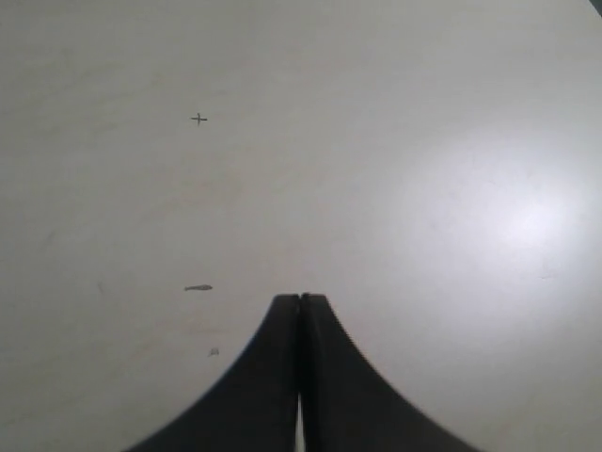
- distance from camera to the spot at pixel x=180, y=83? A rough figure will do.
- 29 centimetres
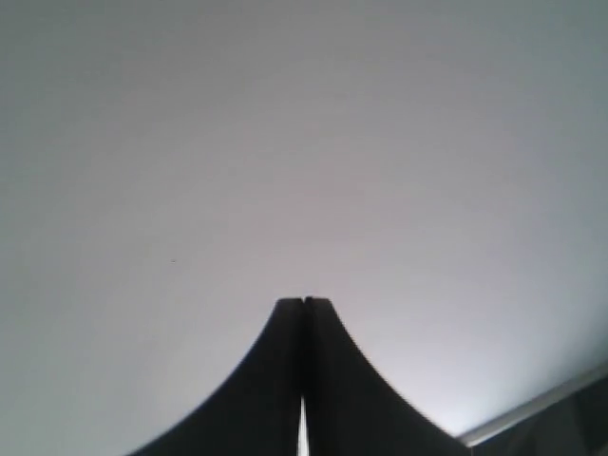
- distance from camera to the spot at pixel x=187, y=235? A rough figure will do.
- 58 centimetres
